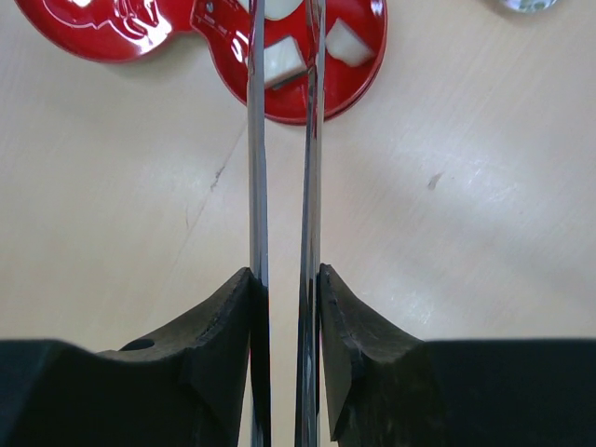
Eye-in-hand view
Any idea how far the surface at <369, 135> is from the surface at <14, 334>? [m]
0.377 m
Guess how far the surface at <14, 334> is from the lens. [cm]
35.1 cm
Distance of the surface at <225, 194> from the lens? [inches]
11.2 in
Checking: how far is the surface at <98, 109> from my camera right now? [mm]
283 mm
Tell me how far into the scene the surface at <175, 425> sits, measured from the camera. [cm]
6.1 cm
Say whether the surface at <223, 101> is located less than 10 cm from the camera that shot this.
No
